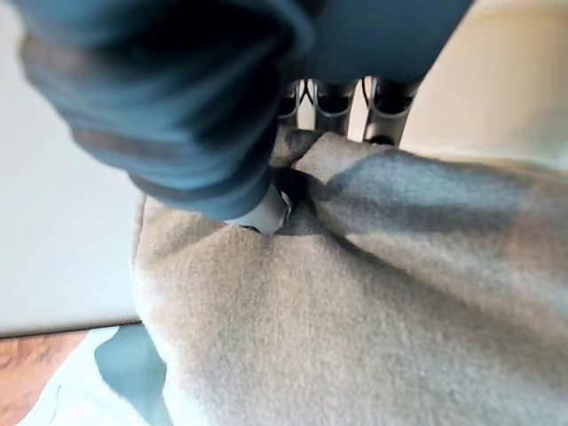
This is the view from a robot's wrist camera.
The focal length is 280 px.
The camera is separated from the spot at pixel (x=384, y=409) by 0.079 meters.
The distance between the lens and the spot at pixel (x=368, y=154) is 0.113 meters.
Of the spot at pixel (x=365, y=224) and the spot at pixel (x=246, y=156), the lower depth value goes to the spot at pixel (x=246, y=156).
